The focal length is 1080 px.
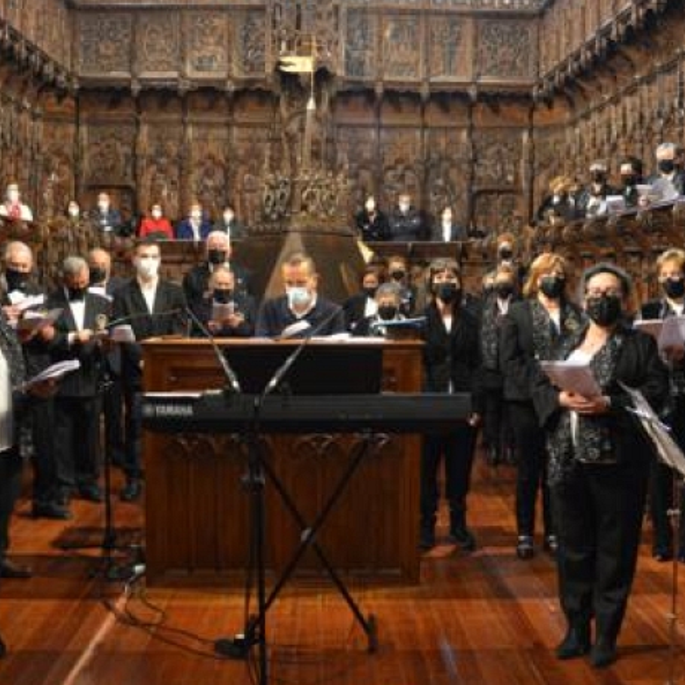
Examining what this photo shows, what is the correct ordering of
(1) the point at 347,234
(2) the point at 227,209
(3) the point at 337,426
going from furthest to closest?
(2) the point at 227,209
(1) the point at 347,234
(3) the point at 337,426

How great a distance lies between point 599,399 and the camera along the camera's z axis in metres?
3.98

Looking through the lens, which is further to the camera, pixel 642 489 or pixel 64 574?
pixel 64 574

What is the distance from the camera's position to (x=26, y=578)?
552 cm

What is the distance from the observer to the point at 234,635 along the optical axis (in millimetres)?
4603

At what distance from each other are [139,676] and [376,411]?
1.36 meters

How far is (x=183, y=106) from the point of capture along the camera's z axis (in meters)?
19.1

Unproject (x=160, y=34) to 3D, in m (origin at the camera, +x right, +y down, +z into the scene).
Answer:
(-3.16, -5.33, 18.71)

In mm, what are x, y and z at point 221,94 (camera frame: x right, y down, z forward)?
(-2131, -4358, 18977)

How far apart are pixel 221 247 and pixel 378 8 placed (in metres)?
12.0

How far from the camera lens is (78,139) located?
18.9m

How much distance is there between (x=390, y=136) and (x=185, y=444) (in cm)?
1458

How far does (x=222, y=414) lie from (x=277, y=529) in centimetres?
165

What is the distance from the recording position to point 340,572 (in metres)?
5.27

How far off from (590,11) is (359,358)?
42.4 ft

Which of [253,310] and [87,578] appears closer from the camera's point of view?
[87,578]

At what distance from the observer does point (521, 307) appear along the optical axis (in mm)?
5639

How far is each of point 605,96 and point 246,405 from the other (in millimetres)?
13347

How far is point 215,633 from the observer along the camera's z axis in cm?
462

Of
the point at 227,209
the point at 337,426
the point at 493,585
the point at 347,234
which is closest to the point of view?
the point at 337,426

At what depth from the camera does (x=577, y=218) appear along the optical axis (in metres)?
12.2

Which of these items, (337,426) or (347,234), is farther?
(347,234)

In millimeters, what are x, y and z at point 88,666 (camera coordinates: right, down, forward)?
(-983, 1255, 4247)
